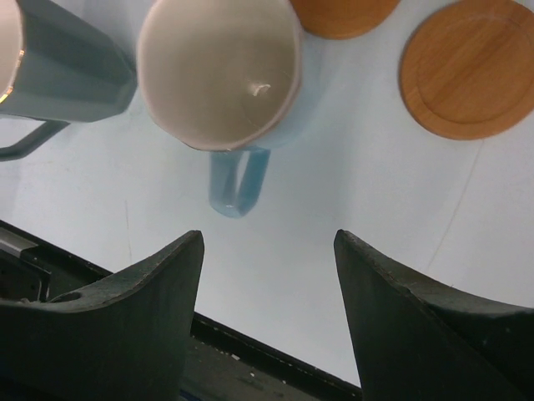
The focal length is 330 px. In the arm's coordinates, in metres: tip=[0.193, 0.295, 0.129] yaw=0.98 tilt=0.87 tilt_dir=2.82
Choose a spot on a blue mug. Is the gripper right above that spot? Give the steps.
Blue mug: pixel (225, 67)
Going straight down, the gripper lands at: (312, 215)
Error right in the image ≈ -0.040 m
Error up in the image ≈ 0.095 m
Image right, in the arm's axes = (cos(yaw), sin(yaw)) = (cos(0.98), sin(0.98)) = (0.557, 0.830)
Image up, in the arm's axes = (-sin(yaw), cos(yaw)) = (-0.830, 0.557)
Move = error right × image right + error up × image up = -0.040 × (0.557, 0.830) + 0.095 × (-0.830, 0.557) = (-0.101, 0.020) m
Goal = tip + move = (0.193, 0.295) + (-0.101, 0.020) = (0.092, 0.315) m
Length of the move = √((-0.101)² + 0.020²) = 0.103 m
Lined up (within 0.02 m)? 0.103 ≥ 0.02, so no
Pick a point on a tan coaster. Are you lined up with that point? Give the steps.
Tan coaster: pixel (329, 18)
Going straight down, the gripper lands at: (312, 215)
Error right in the image ≈ 0.014 m
Error up in the image ≈ 0.142 m
Image right, in the arm's axes = (cos(yaw), sin(yaw)) = (cos(0.98), sin(0.98)) = (0.557, 0.830)
Image up, in the arm's axes = (-sin(yaw), cos(yaw)) = (-0.830, 0.557)
Move = error right × image right + error up × image up = 0.014 × (0.557, 0.830) + 0.142 × (-0.830, 0.557) = (-0.110, 0.091) m
Goal = tip + move = (0.193, 0.295) + (-0.110, 0.091) = (0.083, 0.386) m
Length of the move = √((-0.110)² + 0.091²) = 0.143 m
Lined up (within 0.02 m)? 0.143 ≥ 0.02, so no
